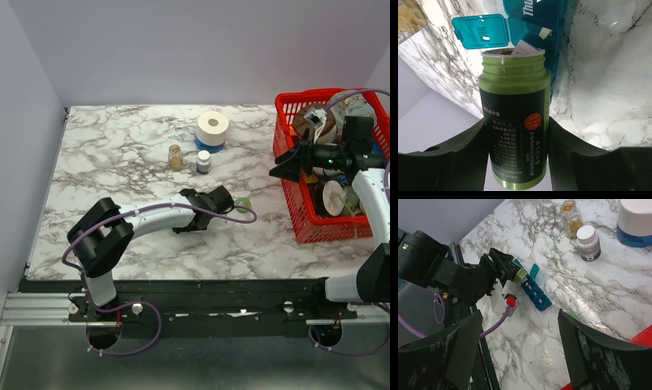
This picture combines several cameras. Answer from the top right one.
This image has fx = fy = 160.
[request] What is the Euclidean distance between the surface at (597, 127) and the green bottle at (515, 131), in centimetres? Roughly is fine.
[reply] 14 centimetres
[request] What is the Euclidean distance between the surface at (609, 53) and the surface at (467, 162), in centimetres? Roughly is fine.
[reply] 12 centimetres
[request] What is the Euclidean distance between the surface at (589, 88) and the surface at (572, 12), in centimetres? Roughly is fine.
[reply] 8 centimetres
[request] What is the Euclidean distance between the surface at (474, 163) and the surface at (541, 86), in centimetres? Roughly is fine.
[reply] 6 centimetres
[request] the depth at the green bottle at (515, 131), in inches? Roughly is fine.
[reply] 4 inches
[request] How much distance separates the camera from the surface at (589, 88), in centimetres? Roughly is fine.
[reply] 15 centimetres
